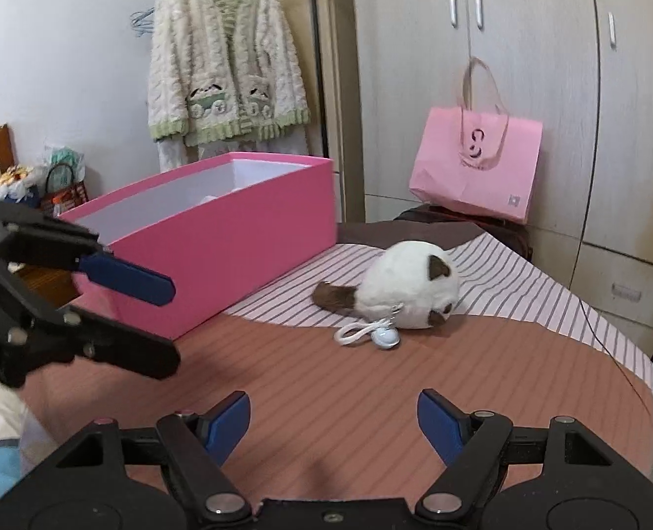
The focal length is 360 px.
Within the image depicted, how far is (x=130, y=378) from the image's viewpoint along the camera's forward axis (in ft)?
0.879

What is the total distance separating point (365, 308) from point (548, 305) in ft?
0.643

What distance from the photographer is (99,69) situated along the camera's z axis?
1232 millimetres

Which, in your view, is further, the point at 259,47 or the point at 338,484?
the point at 259,47

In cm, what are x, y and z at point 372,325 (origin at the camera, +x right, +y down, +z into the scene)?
(3.7, 4.8, 29.1)

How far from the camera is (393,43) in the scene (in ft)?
3.062

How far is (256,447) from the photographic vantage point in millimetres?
207

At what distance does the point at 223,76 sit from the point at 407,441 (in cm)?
117.9

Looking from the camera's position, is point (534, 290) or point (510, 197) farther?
point (510, 197)

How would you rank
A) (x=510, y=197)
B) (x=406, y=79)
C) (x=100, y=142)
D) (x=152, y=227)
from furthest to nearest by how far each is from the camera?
1. (x=100, y=142)
2. (x=406, y=79)
3. (x=510, y=197)
4. (x=152, y=227)

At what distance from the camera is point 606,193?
0.738 meters

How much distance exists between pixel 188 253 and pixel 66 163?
136.6 centimetres

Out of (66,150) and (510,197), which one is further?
(66,150)

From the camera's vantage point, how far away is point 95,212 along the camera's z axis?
1.294 ft

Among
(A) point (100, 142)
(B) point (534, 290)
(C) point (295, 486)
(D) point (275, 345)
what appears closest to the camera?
(C) point (295, 486)

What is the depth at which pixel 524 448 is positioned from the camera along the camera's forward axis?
7.7 cm

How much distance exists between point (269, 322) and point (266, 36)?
1.169m

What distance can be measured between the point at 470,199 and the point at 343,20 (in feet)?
2.809

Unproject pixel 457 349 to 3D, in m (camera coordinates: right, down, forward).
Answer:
(0.106, 0.067, 0.278)

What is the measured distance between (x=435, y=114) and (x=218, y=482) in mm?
1011

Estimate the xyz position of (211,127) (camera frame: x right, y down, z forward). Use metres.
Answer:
(-0.365, -0.449, 1.086)

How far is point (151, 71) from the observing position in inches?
37.81

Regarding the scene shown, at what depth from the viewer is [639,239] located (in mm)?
713
